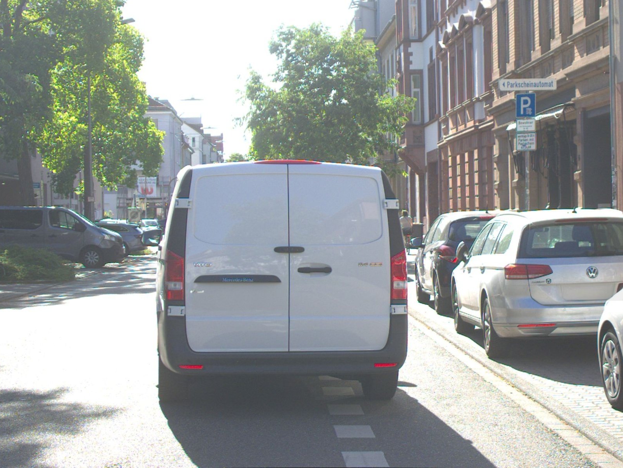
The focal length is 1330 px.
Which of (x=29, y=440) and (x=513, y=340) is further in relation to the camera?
(x=513, y=340)

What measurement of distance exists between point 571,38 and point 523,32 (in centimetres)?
545

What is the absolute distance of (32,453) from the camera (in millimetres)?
8454

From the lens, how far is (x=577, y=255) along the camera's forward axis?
12.6m

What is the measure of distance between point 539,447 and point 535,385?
9.94ft

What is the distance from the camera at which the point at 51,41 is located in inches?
1735

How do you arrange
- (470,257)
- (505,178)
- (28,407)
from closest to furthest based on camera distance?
(28,407) → (470,257) → (505,178)

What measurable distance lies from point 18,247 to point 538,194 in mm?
13709

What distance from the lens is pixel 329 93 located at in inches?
1719

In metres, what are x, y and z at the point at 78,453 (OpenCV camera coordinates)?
(-1.45, 1.36, 8.34)

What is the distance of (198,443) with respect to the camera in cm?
874

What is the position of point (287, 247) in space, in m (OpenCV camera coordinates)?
(-0.17, 0.10, 9.51)

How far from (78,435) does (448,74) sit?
43.4m

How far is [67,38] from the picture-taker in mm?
45159

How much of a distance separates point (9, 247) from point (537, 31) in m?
14.9

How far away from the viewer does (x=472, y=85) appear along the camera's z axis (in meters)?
45.5

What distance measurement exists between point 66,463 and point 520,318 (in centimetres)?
595

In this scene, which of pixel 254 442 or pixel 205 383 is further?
pixel 205 383

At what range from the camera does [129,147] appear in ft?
198

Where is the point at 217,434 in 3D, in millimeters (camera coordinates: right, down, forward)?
(-645, 1361, 9132)

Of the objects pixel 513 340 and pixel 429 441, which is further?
pixel 513 340

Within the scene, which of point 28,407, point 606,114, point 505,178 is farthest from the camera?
point 505,178

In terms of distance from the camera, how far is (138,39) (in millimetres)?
49176
